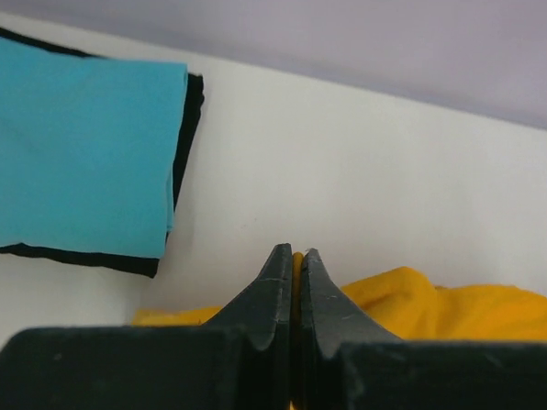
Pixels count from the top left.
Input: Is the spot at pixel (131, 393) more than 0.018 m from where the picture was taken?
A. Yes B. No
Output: A. Yes
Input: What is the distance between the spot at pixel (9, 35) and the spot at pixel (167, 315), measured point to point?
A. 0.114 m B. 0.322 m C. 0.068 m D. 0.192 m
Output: B. 0.322 m
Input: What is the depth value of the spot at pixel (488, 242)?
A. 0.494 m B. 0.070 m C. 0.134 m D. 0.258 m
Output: A. 0.494 m
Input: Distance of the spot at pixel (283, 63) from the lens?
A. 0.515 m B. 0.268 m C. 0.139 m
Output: A. 0.515 m
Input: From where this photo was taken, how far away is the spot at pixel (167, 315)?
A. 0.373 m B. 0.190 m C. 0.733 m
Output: A. 0.373 m
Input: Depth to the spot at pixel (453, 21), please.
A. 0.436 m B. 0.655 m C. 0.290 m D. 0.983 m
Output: A. 0.436 m
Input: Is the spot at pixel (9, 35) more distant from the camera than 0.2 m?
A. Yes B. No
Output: A. Yes
